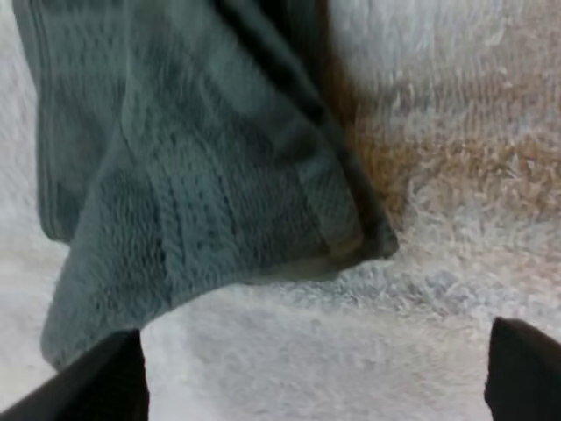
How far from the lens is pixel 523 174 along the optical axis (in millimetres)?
178

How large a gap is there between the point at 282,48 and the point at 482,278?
0.11 meters

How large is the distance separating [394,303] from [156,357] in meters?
0.13

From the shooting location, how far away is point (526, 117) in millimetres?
172

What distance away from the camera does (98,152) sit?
231 mm

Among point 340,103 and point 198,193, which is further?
point 340,103

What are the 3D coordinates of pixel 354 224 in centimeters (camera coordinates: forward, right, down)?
(18.5, 2.4, 0.2)

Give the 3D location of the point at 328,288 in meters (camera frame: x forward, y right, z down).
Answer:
(0.220, 0.017, 0.029)

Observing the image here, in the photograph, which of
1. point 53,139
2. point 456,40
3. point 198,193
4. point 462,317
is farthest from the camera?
point 53,139

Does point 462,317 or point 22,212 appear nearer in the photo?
point 462,317

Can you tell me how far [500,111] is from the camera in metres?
0.17

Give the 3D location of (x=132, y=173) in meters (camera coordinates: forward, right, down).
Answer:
(0.158, -0.045, -0.013)

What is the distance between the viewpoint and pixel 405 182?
7.60 inches

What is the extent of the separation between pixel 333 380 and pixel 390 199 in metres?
0.09

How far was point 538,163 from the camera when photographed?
176mm

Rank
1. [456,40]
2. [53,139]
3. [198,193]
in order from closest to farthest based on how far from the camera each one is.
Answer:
[198,193] < [456,40] < [53,139]

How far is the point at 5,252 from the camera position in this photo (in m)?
0.28

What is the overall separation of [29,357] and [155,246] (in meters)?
0.20

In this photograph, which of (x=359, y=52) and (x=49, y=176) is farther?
(x=49, y=176)

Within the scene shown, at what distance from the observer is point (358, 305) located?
0.714 feet

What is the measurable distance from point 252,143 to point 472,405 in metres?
0.14

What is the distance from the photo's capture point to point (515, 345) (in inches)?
3.24

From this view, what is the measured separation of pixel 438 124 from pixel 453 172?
0.057 ft
